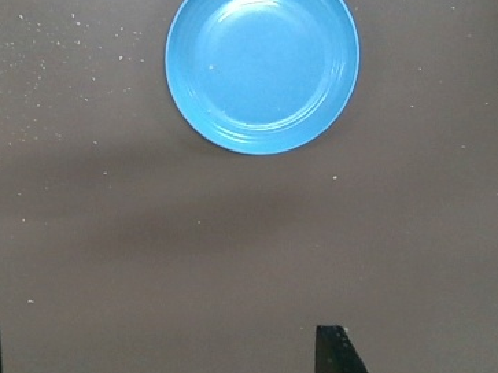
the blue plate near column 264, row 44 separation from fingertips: 0.427m
